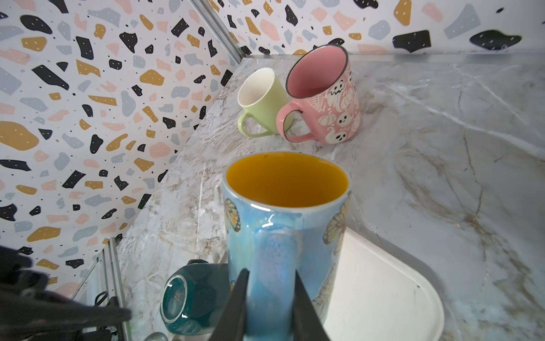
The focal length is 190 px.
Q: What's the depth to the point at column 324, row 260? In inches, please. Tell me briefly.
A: Roughly 4 inches from the viewpoint.
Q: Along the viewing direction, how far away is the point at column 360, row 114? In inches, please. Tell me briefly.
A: 12 inches, roughly.
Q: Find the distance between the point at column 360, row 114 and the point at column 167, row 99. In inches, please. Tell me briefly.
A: ~22 inches
